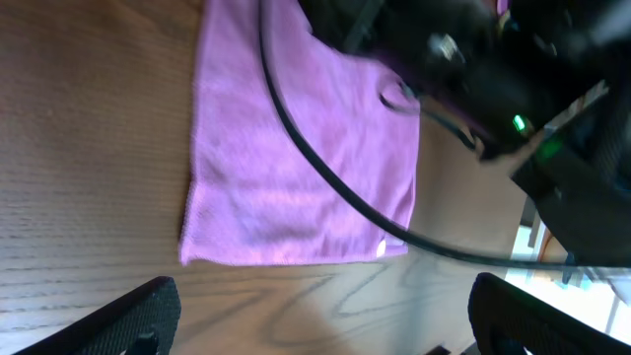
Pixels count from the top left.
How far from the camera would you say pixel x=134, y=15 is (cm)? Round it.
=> 17 centimetres
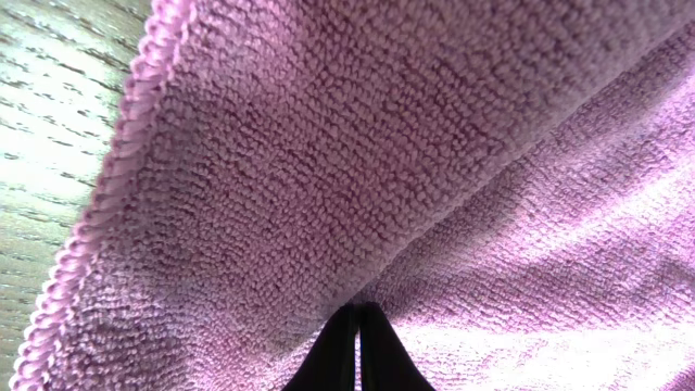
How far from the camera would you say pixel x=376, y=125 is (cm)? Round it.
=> 7 centimetres
